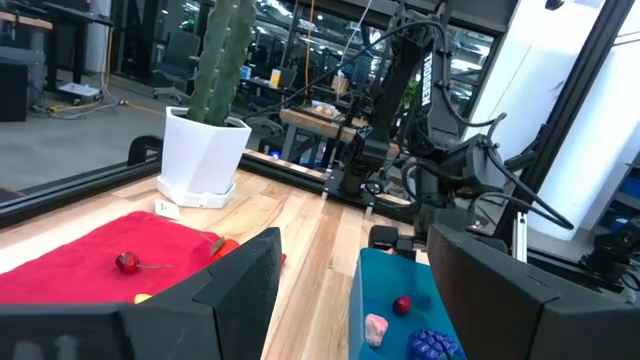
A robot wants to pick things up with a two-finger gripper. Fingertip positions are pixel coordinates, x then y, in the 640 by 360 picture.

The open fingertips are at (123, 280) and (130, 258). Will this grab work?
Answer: Yes

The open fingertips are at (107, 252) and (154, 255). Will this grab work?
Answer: No

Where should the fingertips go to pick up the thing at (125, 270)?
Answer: [[101, 267], [151, 269]]

